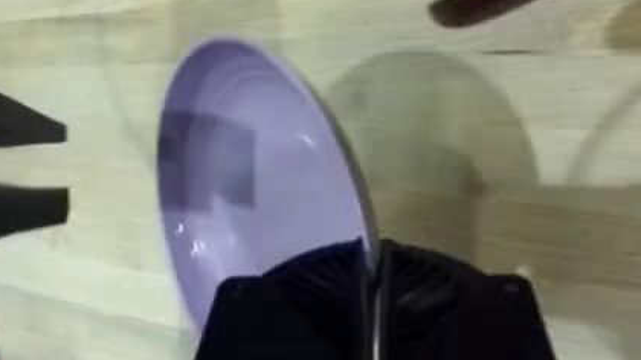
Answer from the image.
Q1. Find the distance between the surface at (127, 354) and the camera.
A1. about 539 millimetres

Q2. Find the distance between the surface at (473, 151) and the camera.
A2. about 350 millimetres

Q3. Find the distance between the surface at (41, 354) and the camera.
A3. about 612 millimetres

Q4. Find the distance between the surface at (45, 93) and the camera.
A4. about 580 millimetres

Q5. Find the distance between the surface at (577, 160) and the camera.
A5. about 317 millimetres

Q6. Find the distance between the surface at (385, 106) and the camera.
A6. about 381 millimetres

